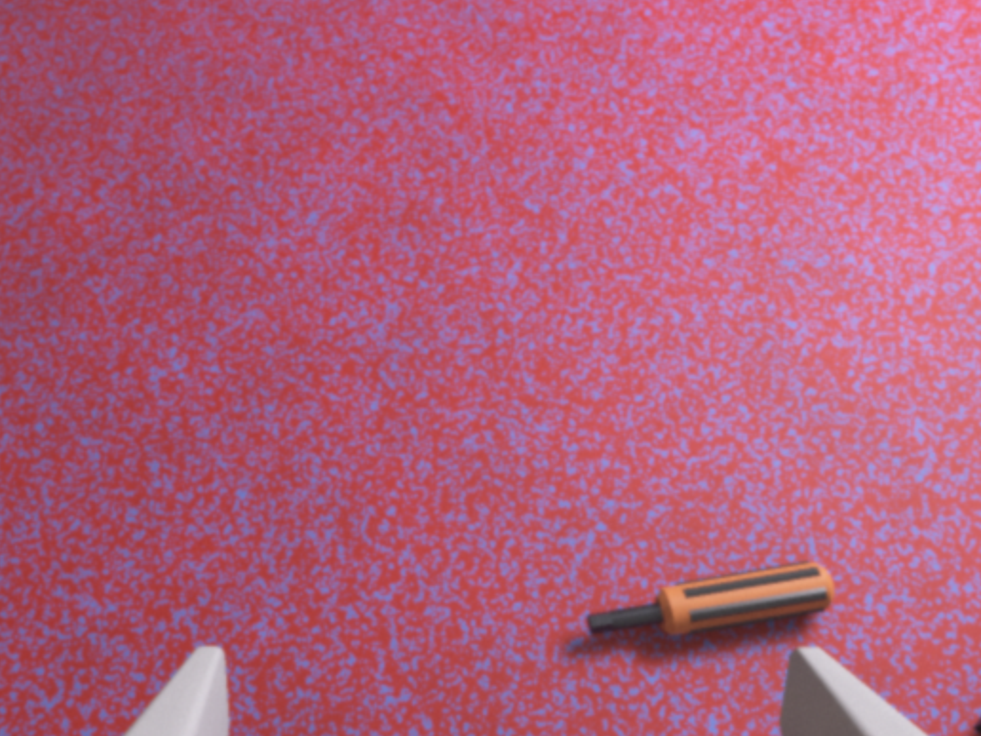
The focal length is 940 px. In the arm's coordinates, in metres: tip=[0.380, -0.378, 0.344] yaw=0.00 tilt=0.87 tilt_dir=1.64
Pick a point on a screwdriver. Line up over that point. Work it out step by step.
Screwdriver: at (727, 601)
Going straight down, the gripper lands: below the picture
Gap right in the picture ≈ 0.102 m
Gap up in the picture ≈ 0.096 m
Picture right, in the arm's axes = (cos(yaw), sin(yaw)) = (cos(0.00), sin(0.00)) = (1.000, 0.000)
Picture up, in the arm's axes = (-sin(yaw), cos(yaw)) = (0.000, 1.000)
Move = gap right · picture right + gap up · picture up = 0.102 · (1.000, 0.000) + 0.096 · (0.000, 1.000) = (0.102, 0.096) m
Goal = tip + move = (0.380, -0.378) + (0.102, 0.096) = (0.482, -0.282) m
Length of the move = √(0.102² + 0.096²) = 0.140 m
Already lined up (within 0.02 m)? 0.140 ≥ 0.02, so no
